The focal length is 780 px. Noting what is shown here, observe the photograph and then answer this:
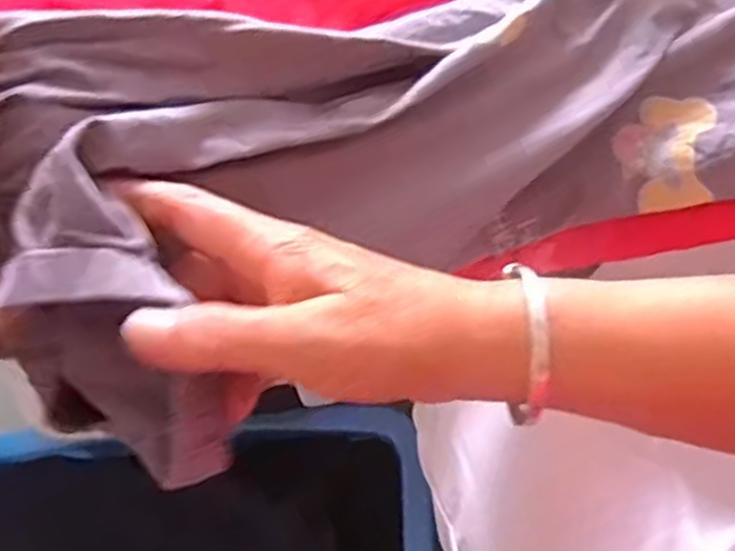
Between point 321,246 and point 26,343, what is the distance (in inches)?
4.05

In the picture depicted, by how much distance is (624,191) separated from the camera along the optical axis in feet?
1.565

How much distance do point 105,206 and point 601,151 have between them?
0.317 meters

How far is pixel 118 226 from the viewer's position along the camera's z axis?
0.929ft

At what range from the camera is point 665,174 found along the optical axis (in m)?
0.471

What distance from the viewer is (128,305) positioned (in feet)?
0.896

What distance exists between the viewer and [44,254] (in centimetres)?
27.5

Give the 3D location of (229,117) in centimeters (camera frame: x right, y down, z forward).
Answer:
(-4.8, -6.1, 32.1)

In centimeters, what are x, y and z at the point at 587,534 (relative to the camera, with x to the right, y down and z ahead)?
(14.2, 16.6, 48.1)

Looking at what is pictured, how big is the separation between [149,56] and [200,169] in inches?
1.71

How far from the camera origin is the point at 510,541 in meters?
0.497

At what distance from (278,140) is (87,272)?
9.4 centimetres

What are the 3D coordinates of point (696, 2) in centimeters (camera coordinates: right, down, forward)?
(23.1, -19.4, 50.6)

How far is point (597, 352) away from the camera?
27.2 centimetres

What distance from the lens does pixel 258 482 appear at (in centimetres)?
64.5

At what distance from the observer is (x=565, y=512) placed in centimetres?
48.9
